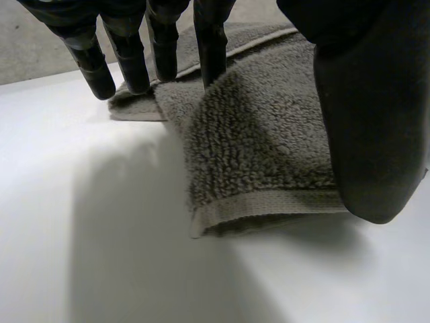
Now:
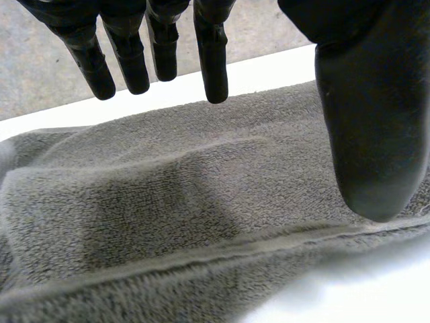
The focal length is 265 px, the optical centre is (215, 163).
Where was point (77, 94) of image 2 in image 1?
[43, 68]
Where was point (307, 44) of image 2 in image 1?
hidden
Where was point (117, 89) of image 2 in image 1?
hidden
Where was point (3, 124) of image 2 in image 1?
out of view
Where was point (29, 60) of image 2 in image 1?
out of view
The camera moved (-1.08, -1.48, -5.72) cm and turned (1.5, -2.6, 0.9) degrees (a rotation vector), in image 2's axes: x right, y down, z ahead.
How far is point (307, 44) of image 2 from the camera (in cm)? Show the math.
Match in image 1: hidden, so can't triangulate
Depth ≈ 87.1 cm
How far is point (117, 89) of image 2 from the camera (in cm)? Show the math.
Match in image 1: hidden, so can't triangulate
Depth ≈ 68.6 cm
